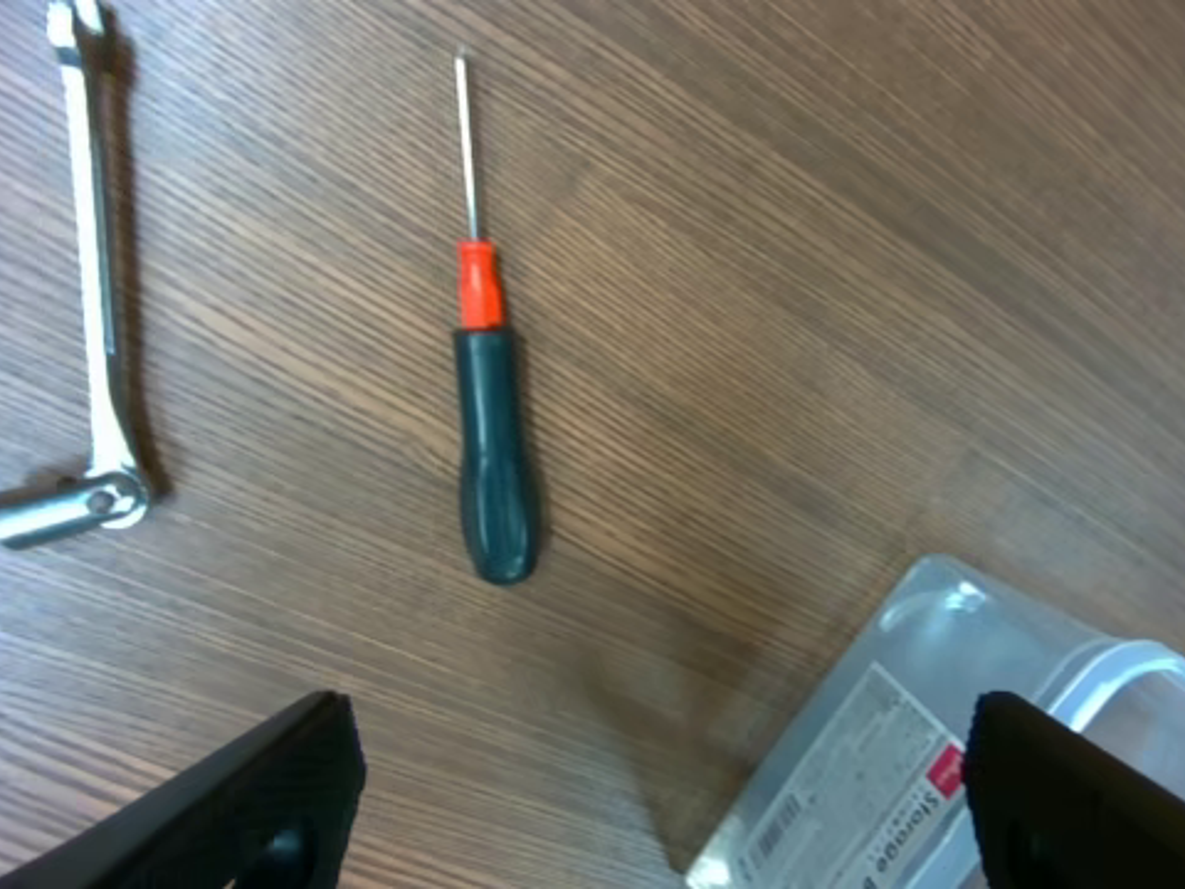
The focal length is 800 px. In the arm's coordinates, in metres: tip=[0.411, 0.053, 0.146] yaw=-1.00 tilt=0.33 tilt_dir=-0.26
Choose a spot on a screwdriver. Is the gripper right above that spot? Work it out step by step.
Screwdriver: at (497, 470)
Spot straight below the gripper: (537, 438)
Gap right in the image ≈ -0.013 m
Gap up in the image ≈ -0.005 m
Image right, in the arm's axes = (cos(yaw), sin(yaw)) = (cos(-1.00), sin(-1.00)) = (0.540, -0.841)
Image up, in the arm's axes = (-sin(yaw), cos(yaw)) = (0.841, 0.540)
Move = gap right * image right + gap up * image up = -0.013 * (0.540, -0.841) + (-0.005) * (0.841, 0.540) = (-0.011, 0.008) m
Target = tip + move = (0.411, 0.053) + (-0.011, 0.008) = (0.400, 0.061) m
Length of the move = sqrt((-0.011)^2 + 0.008^2) = 0.014 m
Lined up (within 0.02 m)? 0.014 < 0.02, so yes
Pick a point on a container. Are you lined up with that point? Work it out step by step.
Container: at (848, 816)
Spot straight below the gripper: (537, 438)
Gap right in the image ≈ 0.082 m
Gap up in the image ≈ -0.105 m
Image right, in the arm's axes = (cos(yaw), sin(yaw)) = (cos(-1.00), sin(-1.00)) = (0.540, -0.841)
Image up, in the arm's axes = (-sin(yaw), cos(yaw)) = (0.841, 0.540)
Move = gap right * image right + gap up * image up = 0.082 * (0.540, -0.841) + (-0.105) * (0.841, 0.540) = (-0.044, -0.126) m
Target = tip + move = (0.411, 0.053) + (-0.044, -0.126) = (0.367, -0.073) m
Length of the move = sqrt((-0.044)^2 + (-0.126)^2) = 0.133 m
Lined up (within 0.02 m)? 0.133 >= 0.02, so no
